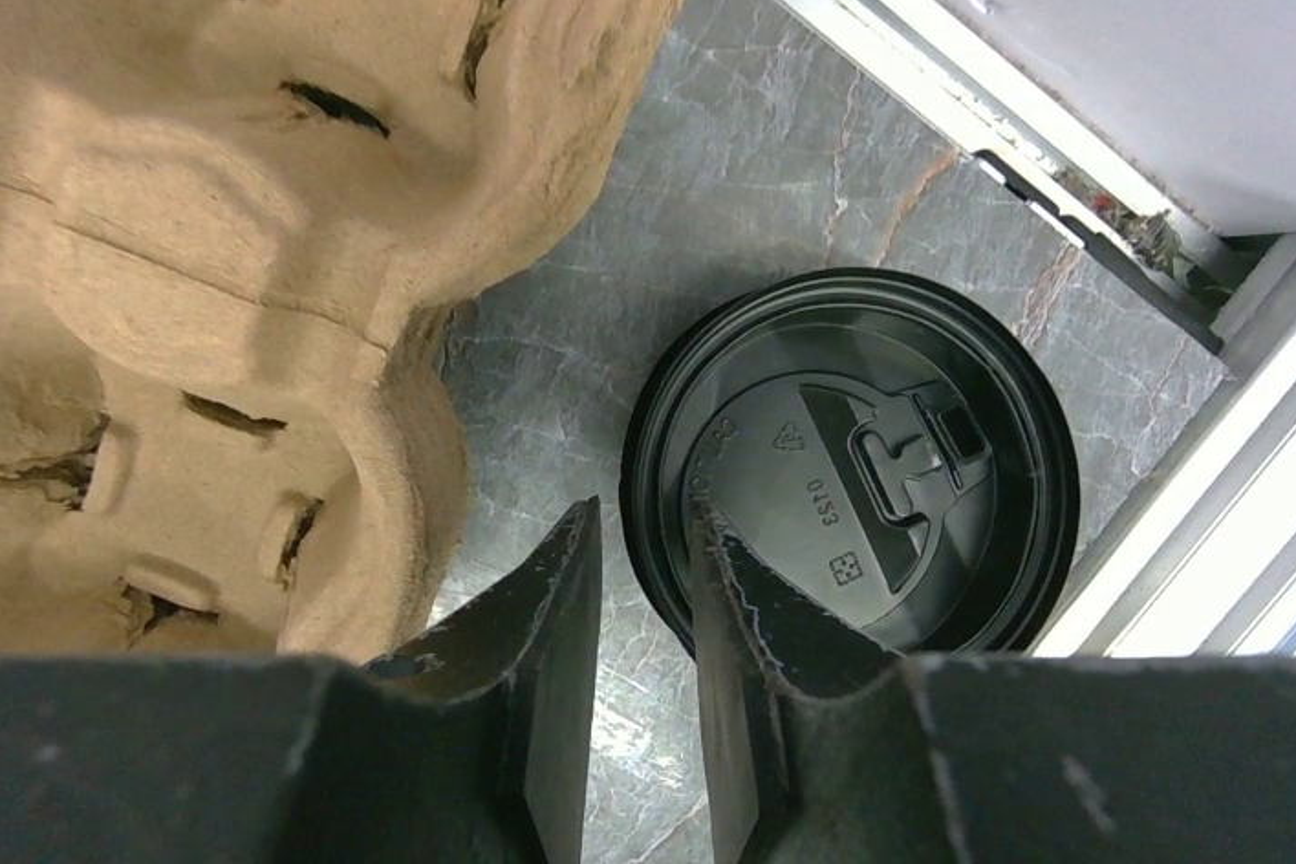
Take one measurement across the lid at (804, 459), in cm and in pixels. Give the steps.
True size ≈ 9.6 cm
Edge pixels: (625, 458), (1073, 461)
Apparent size = √((1073 - 625)² + (461 - 458)²) = 448 px
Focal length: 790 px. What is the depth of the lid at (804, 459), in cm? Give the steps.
Depth = focal length · true size / apparent size = 790 · 9.6 / 448 = 16.9 cm
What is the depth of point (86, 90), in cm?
12.0
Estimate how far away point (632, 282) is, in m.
0.20
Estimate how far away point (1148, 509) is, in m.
0.21
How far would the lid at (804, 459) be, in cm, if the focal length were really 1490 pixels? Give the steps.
Depth = focal length · true size / apparent size = 1490 · 9.6 / 448 = 31.9 cm
